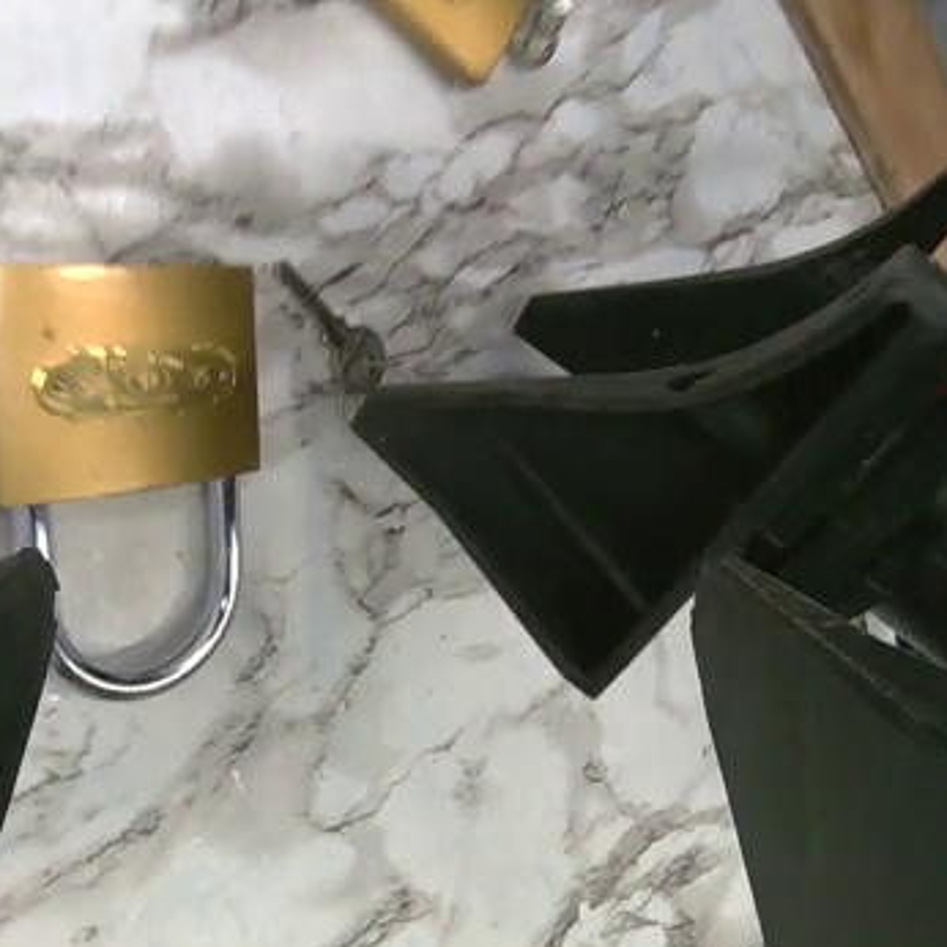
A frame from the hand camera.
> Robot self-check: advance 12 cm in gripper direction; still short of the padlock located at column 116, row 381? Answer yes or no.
No.
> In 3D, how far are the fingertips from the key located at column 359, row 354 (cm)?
14.9 cm.
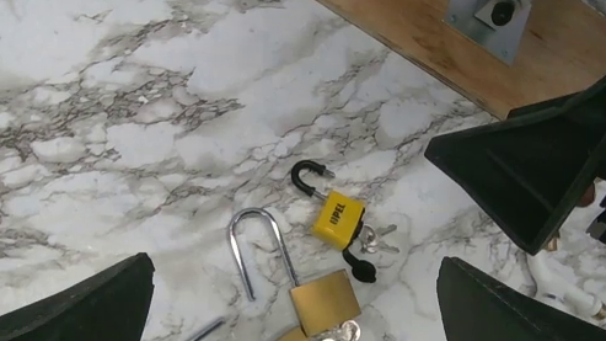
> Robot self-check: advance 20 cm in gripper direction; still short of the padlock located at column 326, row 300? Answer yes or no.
No.
